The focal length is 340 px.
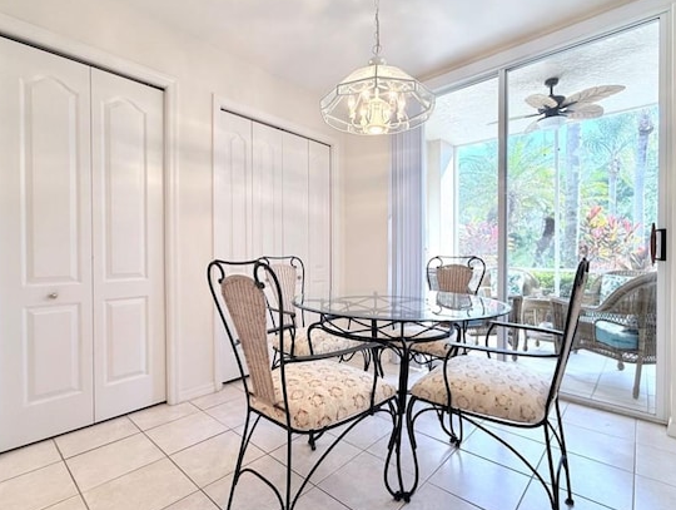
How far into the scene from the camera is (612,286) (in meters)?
2.43

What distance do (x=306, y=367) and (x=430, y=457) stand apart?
2.80ft

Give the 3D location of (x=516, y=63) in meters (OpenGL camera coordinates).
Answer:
(1.39, 1.50, -2.74)

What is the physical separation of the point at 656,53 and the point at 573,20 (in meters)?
0.56

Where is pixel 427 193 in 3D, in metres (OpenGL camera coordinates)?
(0.92, 0.64, -3.61)

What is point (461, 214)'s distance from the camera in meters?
3.41

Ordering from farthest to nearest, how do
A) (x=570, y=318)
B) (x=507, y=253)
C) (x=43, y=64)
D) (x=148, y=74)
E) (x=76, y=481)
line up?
(x=507, y=253) → (x=148, y=74) → (x=43, y=64) → (x=76, y=481) → (x=570, y=318)

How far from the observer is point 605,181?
2454mm

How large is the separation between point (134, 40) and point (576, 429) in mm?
3742

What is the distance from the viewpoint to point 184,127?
2.48 meters

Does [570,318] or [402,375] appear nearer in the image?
[570,318]

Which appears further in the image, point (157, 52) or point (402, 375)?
point (157, 52)

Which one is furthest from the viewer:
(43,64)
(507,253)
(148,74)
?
(507,253)

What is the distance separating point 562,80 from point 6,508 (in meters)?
4.06

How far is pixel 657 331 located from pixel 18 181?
385cm

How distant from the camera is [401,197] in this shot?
340 centimetres

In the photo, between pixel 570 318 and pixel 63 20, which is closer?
pixel 570 318

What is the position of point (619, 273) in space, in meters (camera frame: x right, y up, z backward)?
(1.91, -0.13, -2.40)

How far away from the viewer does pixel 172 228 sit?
2399 millimetres

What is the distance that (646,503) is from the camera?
150cm

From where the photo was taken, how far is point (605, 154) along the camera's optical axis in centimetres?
247

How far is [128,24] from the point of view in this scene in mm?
2224

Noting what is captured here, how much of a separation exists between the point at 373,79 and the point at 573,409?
98.5 inches
